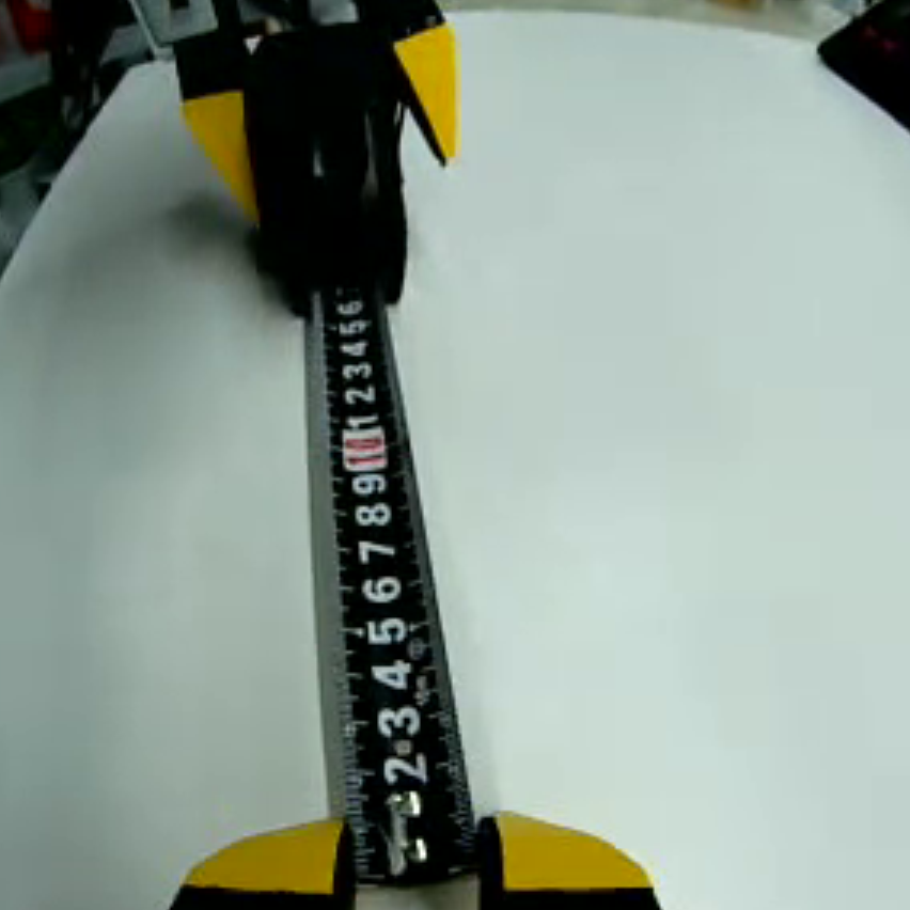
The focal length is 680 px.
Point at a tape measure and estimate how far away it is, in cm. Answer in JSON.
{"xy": [405, 799], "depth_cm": 11.8}
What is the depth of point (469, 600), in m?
0.156
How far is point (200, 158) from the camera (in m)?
0.300
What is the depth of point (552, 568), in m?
0.161
